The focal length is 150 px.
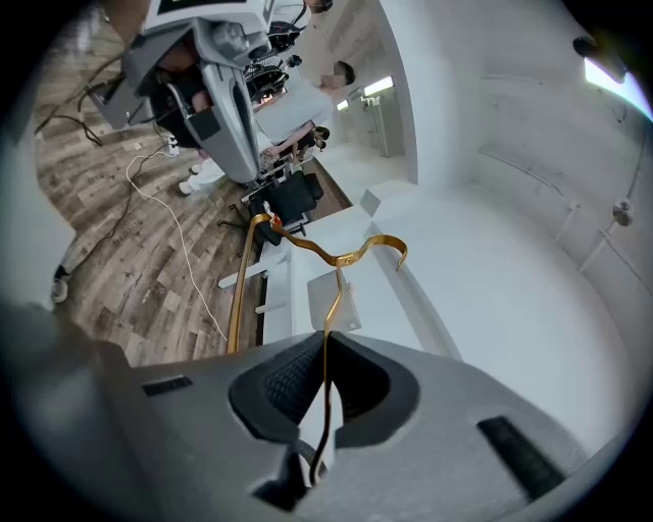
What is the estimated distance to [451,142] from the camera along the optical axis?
119.0cm

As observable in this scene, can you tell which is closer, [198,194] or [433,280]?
[433,280]

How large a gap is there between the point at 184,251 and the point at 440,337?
1.93 metres

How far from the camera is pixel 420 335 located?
89.9cm

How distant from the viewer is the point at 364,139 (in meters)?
4.07

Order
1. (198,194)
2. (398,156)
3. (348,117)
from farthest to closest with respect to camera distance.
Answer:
(348,117)
(398,156)
(198,194)

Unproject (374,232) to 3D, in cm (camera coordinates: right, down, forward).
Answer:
(54.1, -28.0, 170.7)

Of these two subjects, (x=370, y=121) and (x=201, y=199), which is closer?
(x=201, y=199)

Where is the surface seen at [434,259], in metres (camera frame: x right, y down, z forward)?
(0.834, 0.017, 1.068)

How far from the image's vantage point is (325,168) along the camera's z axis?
12.103 feet

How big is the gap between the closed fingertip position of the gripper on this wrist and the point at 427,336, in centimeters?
114.2

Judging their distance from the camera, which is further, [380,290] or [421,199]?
[421,199]

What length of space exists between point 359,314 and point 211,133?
127.3cm

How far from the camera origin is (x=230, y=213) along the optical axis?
1.62 metres

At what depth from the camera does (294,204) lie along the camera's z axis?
1.81 metres

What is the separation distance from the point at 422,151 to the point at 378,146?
3006 millimetres

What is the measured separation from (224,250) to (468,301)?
2.06 m

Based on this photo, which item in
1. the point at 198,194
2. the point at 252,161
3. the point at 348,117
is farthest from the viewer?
the point at 348,117

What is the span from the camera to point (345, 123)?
4.46 m

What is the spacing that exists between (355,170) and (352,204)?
1.36 m

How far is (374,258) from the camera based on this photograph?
58.34 inches

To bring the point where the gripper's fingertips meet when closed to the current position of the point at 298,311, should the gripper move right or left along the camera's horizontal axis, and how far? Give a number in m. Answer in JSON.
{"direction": "left", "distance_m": 0.129}

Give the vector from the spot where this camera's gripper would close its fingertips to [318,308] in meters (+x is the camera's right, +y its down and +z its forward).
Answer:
(-0.042, 0.232, 0.727)

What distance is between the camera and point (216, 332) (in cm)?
94.1

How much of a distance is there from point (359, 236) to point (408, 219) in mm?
563

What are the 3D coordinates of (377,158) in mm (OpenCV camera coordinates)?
(1131, -2269, 3090)

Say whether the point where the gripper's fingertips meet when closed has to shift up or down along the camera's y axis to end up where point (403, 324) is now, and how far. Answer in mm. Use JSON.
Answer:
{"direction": "down", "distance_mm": 434}
